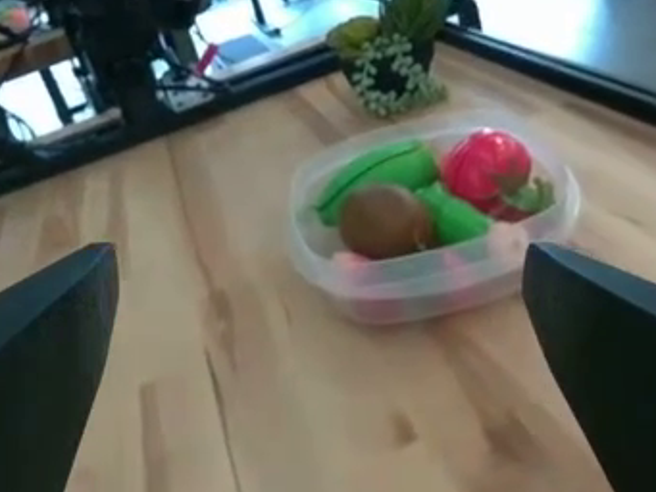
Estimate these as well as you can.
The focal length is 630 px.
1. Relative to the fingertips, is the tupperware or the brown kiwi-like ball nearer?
tupperware
